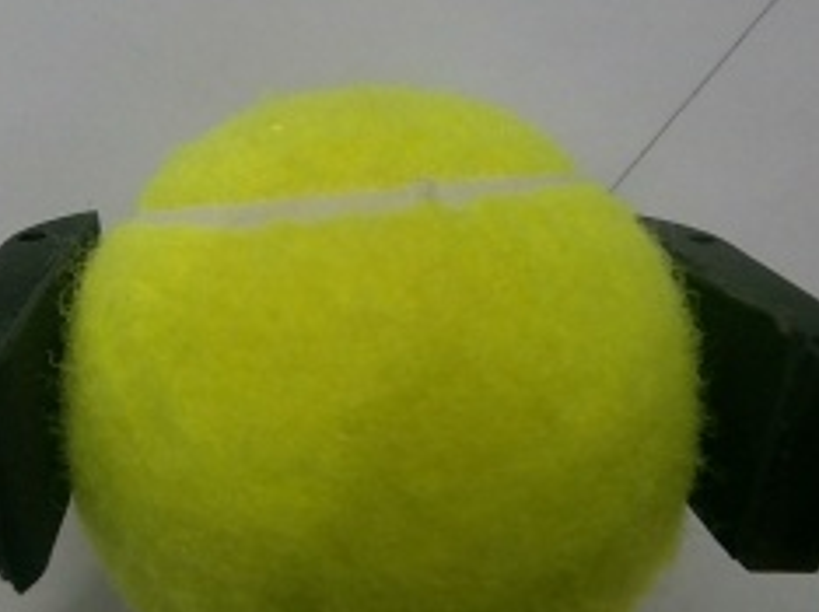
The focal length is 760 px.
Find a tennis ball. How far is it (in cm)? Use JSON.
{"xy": [383, 375], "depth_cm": 6.7}
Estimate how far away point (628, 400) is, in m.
0.072
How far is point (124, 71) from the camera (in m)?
0.130
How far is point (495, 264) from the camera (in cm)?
7.1
